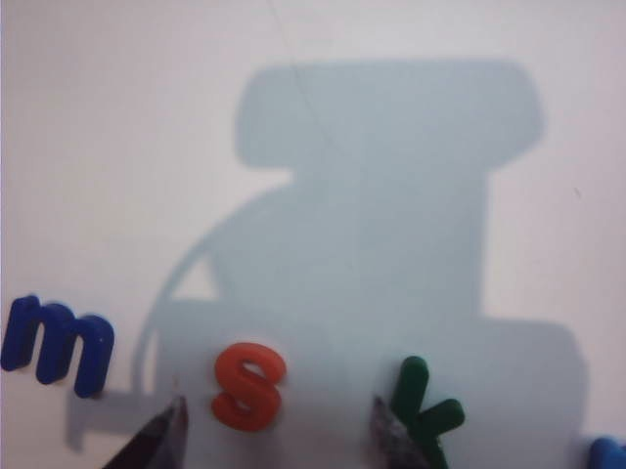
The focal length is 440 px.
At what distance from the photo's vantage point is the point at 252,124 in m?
0.13

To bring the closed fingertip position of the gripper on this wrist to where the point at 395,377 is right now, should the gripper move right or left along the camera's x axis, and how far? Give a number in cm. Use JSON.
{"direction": "right", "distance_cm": 3.0}

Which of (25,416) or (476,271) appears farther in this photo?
(25,416)

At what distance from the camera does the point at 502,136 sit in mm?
117

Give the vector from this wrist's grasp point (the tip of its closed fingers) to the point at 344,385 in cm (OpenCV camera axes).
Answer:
(1.6, 0.5, 2.9)

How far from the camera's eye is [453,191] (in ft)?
0.39

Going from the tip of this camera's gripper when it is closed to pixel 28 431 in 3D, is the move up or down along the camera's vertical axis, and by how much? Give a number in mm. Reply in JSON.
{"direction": "down", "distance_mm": 25}

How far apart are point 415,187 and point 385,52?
3.7 cm

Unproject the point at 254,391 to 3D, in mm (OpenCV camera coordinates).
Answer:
(-18, 45, 125)

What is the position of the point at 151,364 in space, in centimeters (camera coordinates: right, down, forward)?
(-5.0, 3.9, 13.3)

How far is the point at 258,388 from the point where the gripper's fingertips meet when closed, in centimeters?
3.1

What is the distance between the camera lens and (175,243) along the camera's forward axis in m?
0.13

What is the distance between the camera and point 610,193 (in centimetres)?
11.3

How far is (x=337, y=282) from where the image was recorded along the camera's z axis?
124 millimetres

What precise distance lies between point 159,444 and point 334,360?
56 millimetres

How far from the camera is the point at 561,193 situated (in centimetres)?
11.5

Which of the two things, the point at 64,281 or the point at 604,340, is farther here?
the point at 64,281

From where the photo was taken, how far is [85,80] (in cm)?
13.5

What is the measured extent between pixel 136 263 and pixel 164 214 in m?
0.02

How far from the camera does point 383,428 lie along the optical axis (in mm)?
86

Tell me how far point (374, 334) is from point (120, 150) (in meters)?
0.09

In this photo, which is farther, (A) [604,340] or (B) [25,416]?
(B) [25,416]

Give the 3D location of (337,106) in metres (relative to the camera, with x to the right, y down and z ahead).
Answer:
(0.005, -0.035, 0.123)

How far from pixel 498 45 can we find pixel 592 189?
4.4cm

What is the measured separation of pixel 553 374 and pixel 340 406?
5.7 cm
